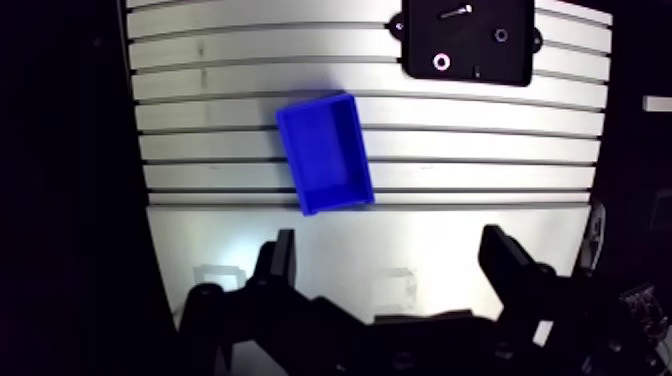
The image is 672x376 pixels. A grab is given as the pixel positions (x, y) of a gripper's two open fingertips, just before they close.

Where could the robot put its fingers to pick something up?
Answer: [[347, 156], [376, 150]]

